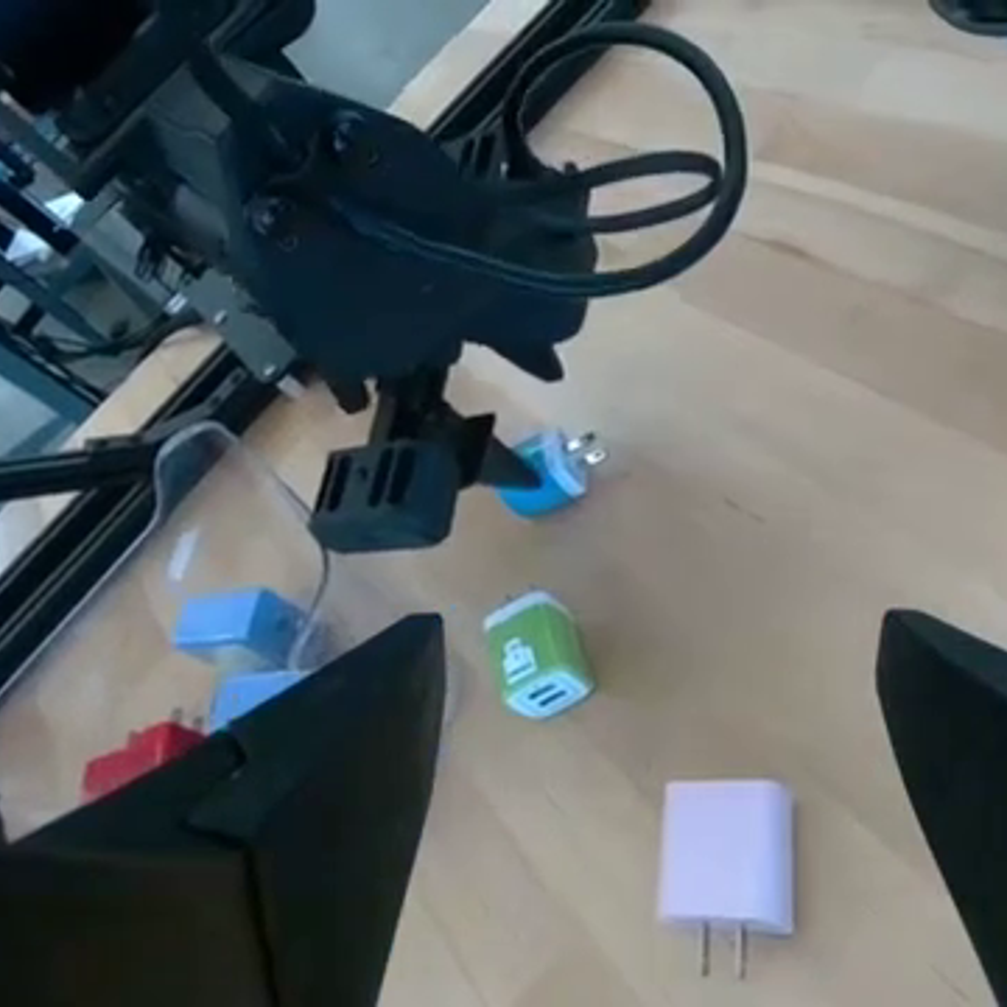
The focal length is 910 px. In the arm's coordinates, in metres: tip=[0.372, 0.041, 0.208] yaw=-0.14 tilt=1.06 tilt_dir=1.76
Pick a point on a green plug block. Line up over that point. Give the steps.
Green plug block: pixel (538, 658)
Spot straight below the gripper: (993, 936)
Gap right in the picture ≈ -0.141 m
Gap up in the picture ≈ 0.107 m
Picture right, in the arm's axes = (cos(yaw), sin(yaw)) = (cos(-0.14), sin(-0.14)) = (0.990, -0.140)
Picture up, in the arm's axes = (-sin(yaw), cos(yaw)) = (0.140, 0.990)
Move = gap right × picture right + gap up × picture up = -0.141 × (0.990, -0.140) + 0.107 × (0.140, 0.990) = (-0.125, 0.126) m
New position = tip + move = (0.372, 0.041) + (-0.125, 0.126) = (0.247, 0.167) m
Length of the move = √((-0.125)² + 0.126²) = 0.177 m
Lined up to begin with (within 0.02 m)? 0.177 ≥ 0.02, so no
